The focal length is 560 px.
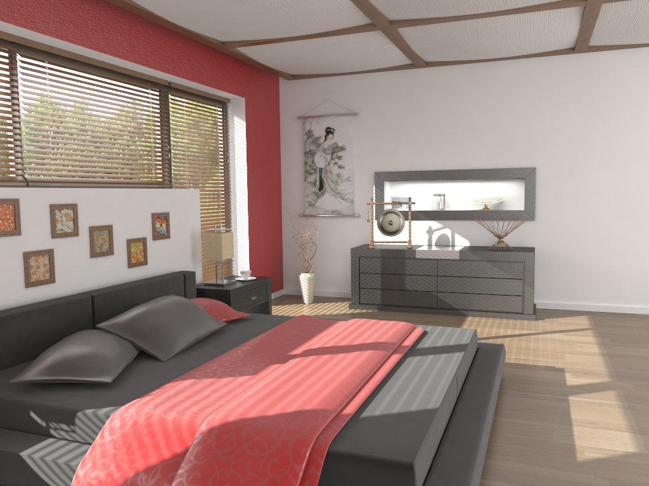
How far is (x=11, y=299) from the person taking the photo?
3.02 m

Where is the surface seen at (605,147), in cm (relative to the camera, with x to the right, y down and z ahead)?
(259, -88, 517)

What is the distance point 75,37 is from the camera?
3528 millimetres

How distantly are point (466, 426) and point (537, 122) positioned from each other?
12.7 feet

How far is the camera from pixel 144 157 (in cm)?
452

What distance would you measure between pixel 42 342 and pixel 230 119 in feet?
10.6

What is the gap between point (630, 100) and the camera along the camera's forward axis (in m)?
5.07

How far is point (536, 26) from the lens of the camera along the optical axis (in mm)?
4129

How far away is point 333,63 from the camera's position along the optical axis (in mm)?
5071

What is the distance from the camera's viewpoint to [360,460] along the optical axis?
5.86 ft

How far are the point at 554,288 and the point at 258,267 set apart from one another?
9.68 ft

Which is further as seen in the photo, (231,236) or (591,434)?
(231,236)

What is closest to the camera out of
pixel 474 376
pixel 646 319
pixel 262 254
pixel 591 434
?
pixel 591 434

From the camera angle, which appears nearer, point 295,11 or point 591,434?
point 591,434

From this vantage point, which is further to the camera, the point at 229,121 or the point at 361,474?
the point at 229,121

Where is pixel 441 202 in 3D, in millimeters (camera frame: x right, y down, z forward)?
(1223, -421, 5879)

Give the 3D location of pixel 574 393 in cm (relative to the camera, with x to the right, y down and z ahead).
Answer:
(141, 85, 317)

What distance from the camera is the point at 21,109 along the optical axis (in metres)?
3.45

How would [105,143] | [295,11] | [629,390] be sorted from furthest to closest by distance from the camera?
[105,143]
[295,11]
[629,390]

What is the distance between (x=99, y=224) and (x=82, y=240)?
176 mm

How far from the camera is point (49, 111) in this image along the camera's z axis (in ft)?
12.0

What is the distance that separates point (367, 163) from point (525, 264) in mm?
1962

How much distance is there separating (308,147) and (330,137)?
27 cm
